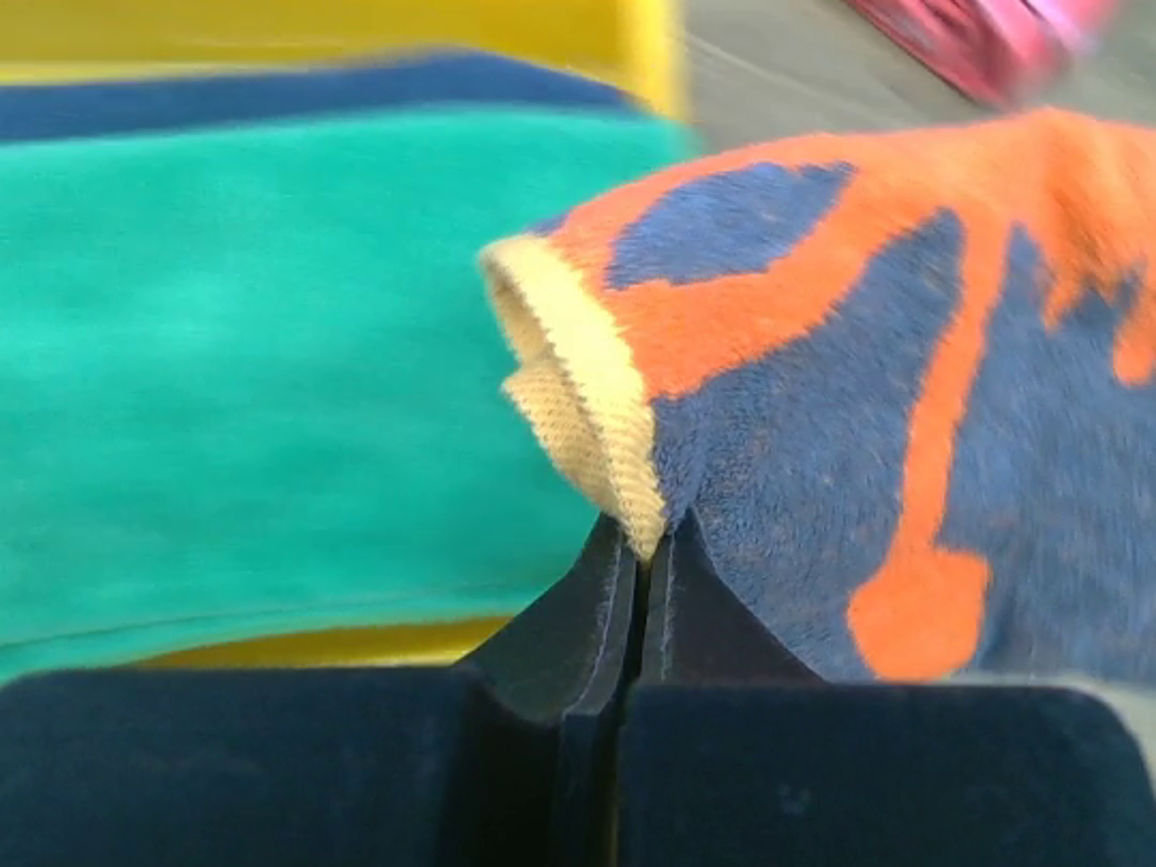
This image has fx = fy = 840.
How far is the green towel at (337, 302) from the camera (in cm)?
23.7
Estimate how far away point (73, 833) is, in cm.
3.0
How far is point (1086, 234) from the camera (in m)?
0.164
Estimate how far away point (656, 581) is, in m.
0.107
